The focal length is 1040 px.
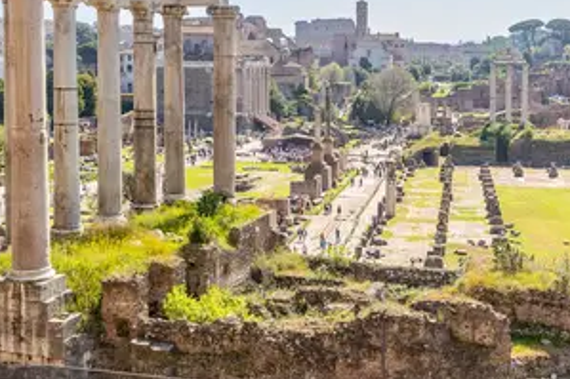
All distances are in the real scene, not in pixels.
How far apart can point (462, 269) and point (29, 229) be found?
11751 millimetres

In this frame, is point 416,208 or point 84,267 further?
point 416,208

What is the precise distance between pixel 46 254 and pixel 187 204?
6311mm

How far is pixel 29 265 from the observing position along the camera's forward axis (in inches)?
704

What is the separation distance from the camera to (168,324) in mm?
18716

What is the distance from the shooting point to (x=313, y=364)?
1828 cm

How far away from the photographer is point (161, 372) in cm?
1862

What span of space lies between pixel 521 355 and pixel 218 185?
890 centimetres

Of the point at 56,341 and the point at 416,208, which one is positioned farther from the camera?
the point at 416,208

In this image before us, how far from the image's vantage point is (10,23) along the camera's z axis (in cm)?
1806

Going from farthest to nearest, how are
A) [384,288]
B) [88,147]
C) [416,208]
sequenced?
1. [88,147]
2. [416,208]
3. [384,288]

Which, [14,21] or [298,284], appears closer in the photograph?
[14,21]

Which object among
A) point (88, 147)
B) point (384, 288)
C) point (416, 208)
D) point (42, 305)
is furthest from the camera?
point (88, 147)

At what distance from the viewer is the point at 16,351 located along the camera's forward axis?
708 inches

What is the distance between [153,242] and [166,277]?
116cm

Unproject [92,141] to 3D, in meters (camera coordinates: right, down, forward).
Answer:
(-14.05, -3.47, 75.81)

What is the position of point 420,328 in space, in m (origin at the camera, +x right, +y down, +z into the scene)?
(2.38, 2.45, 18.47)

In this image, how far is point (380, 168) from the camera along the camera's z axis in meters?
77.7

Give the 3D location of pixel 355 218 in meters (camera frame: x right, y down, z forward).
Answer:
(3.57, 1.46, 53.22)

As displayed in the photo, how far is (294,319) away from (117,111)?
20.7ft

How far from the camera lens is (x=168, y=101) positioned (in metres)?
24.5

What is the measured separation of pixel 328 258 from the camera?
1019 inches

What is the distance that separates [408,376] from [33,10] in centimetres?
922
